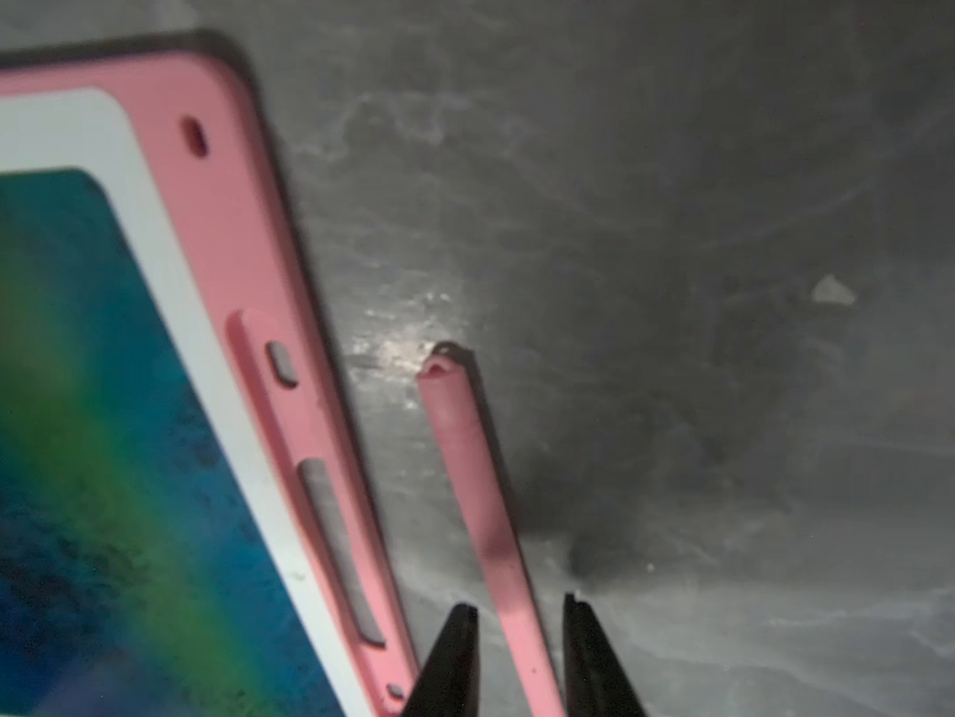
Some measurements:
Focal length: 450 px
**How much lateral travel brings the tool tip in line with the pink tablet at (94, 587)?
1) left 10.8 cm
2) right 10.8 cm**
1

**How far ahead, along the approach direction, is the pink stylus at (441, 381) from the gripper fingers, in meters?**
0.007 m

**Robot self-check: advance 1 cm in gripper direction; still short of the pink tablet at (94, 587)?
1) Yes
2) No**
1

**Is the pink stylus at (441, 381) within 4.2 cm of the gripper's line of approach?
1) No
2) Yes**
1

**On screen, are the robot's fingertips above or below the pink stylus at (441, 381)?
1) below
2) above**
1

